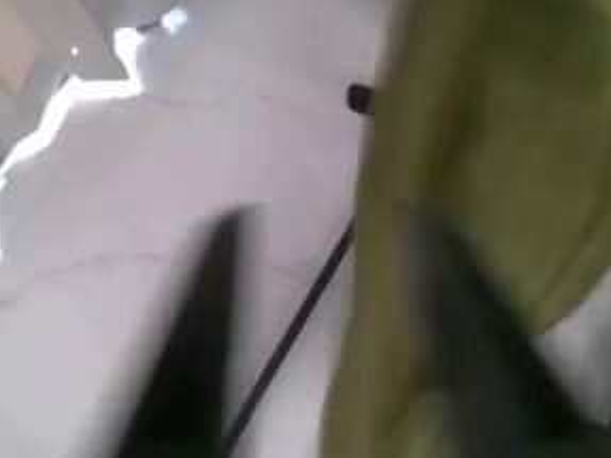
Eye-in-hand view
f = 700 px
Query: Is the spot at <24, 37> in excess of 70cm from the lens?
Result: Yes.
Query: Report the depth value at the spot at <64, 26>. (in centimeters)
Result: Around 120.6cm.
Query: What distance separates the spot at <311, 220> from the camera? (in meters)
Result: Around 1.148m.
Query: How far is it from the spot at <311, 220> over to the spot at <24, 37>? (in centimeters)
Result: Around 60.4cm.
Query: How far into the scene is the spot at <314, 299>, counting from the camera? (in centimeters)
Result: Around 108.9cm.
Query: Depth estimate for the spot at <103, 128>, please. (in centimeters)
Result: Around 130.5cm.
